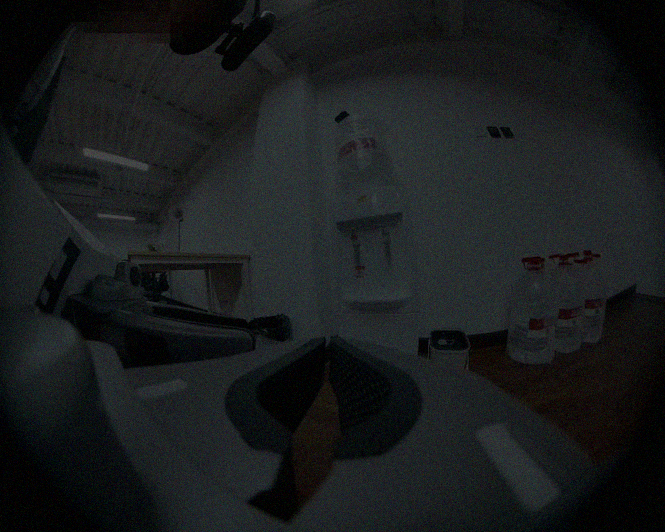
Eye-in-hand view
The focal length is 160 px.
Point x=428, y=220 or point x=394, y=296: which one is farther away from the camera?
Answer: point x=428, y=220
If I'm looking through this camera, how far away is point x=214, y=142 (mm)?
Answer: about 1725 millimetres
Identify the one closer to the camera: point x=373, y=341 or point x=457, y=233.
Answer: point x=373, y=341
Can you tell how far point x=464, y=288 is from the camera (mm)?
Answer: about 690 millimetres
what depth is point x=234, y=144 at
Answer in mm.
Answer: about 1522 millimetres
